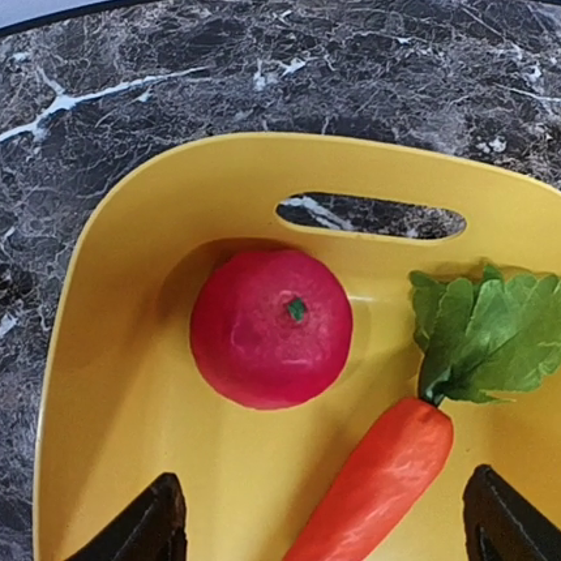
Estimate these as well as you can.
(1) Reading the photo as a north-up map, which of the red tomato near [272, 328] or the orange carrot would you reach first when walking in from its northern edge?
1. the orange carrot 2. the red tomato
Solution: 2. the red tomato
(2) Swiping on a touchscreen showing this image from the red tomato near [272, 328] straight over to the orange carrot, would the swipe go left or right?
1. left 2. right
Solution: 2. right
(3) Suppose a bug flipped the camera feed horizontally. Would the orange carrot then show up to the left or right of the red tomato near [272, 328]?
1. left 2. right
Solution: 1. left
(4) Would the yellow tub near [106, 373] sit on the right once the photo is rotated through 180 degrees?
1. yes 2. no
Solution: 1. yes
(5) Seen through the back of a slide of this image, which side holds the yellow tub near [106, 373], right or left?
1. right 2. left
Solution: 1. right
